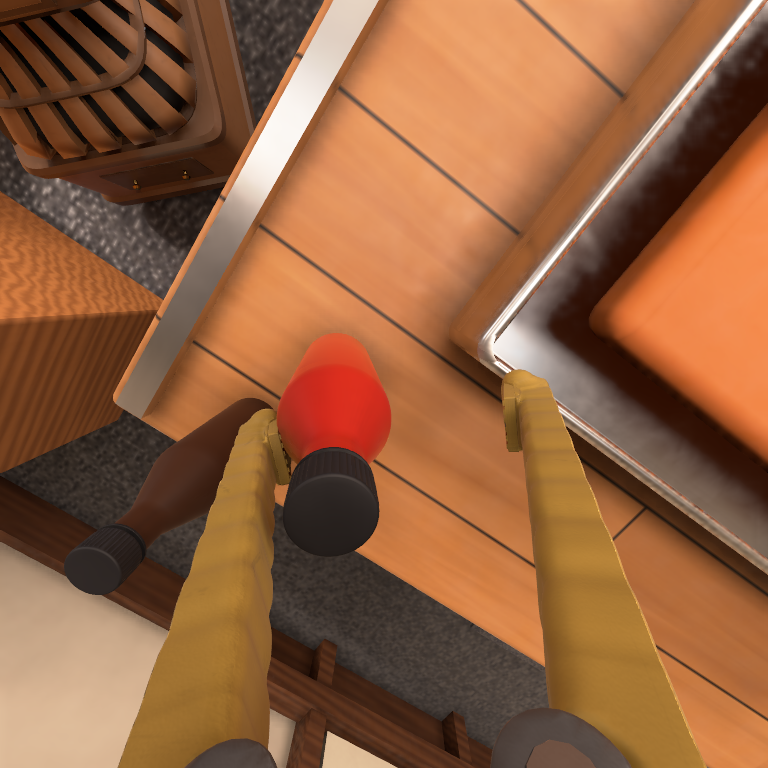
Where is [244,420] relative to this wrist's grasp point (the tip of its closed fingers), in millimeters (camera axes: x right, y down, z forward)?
(-137, 11, 93)

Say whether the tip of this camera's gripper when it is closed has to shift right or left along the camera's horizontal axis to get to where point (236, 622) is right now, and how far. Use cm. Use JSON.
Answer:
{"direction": "left", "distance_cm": 4.0}

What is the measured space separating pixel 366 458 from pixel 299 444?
3.3cm

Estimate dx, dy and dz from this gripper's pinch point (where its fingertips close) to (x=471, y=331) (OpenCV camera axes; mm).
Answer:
(62, -63, 37)

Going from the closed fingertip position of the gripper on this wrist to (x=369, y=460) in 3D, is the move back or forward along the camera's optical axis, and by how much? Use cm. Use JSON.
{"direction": "back", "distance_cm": 5.6}

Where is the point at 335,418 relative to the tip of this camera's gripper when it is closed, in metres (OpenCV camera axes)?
(-0.029, -0.006, -0.066)

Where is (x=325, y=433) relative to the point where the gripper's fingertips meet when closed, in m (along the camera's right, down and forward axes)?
(-0.033, 0.000, -0.074)

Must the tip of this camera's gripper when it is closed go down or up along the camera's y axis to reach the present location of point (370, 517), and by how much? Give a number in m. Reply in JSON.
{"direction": "down", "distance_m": 0.025}

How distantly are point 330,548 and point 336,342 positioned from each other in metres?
0.192

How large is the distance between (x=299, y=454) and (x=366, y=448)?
0.104ft

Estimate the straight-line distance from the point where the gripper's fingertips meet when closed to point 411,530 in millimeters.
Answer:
248

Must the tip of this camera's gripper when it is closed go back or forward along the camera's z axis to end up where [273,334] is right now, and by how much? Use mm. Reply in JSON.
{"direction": "forward", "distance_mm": 135}

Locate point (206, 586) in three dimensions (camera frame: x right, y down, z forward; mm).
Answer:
(-46, 52, 90)

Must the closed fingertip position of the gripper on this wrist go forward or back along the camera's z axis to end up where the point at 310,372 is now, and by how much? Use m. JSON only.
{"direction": "back", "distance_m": 0.033}

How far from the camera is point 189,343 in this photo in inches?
14.40

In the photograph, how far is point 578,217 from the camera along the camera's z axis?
21.8 cm

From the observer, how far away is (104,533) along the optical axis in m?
0.186

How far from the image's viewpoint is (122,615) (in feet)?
4.381

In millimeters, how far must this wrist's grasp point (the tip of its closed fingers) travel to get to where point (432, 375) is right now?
154

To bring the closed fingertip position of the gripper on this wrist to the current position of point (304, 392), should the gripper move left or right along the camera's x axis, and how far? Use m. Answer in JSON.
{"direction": "left", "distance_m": 0.049}
